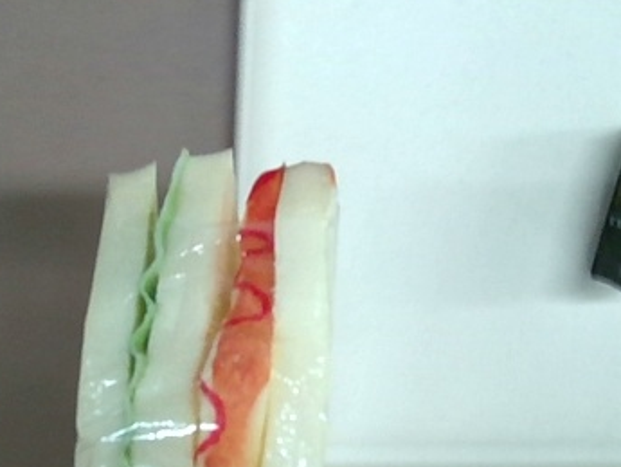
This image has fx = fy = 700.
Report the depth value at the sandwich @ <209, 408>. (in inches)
4.3 inches.

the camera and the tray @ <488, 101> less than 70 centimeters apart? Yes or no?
Yes.

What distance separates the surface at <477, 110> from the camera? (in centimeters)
32.4 centimeters.

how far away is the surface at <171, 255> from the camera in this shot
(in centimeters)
12.5 centimeters.

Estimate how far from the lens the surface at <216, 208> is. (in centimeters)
13.1 centimeters.

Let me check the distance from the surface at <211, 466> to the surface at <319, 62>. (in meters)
0.234 meters.

